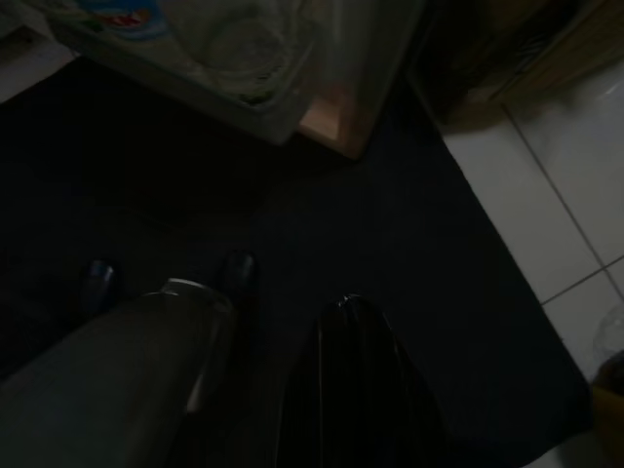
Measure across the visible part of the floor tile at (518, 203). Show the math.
Actual size ≈ 11.3 cm
Endpoints: (491, 220), (549, 185)
Size in the image = √((549 − 491)² + (220 − 185)²) = 68 px
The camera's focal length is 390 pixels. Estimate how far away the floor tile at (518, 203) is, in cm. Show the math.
Distance from the camera = focal length × actual size ÷ size in the image = 390 × 11.3 ÷ 68 = 64.8 cm
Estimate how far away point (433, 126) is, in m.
0.635
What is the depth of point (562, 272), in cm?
63.2
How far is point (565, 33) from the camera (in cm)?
39.3
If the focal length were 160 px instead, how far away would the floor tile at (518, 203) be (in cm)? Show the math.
Distance from the camera = focal length × actual size ÷ size in the image = 160 × 11.3 ÷ 68 = 26.6 cm
